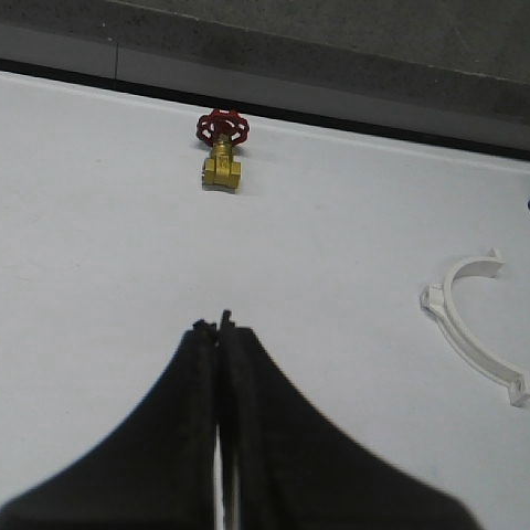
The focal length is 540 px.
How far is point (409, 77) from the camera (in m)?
0.56
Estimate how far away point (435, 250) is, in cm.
51.0
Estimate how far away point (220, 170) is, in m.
0.49
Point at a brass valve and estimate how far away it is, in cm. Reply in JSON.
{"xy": [222, 129], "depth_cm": 52.2}
